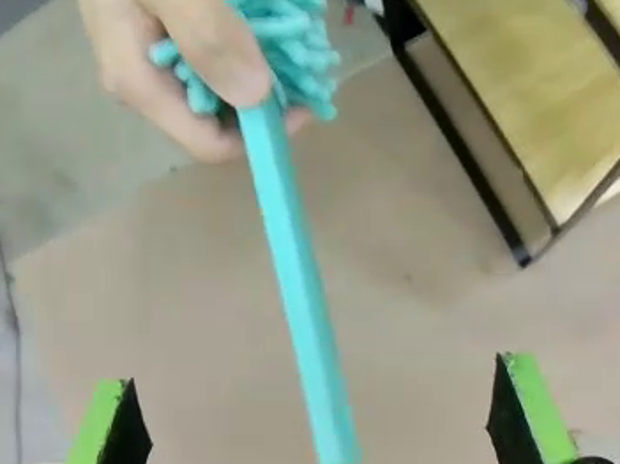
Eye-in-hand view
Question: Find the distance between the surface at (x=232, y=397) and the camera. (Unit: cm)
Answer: 49.5 cm

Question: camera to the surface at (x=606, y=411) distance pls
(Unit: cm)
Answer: 43.3 cm

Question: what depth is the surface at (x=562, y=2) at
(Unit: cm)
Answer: 33.0 cm

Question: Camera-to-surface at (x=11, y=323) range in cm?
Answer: 153.5 cm

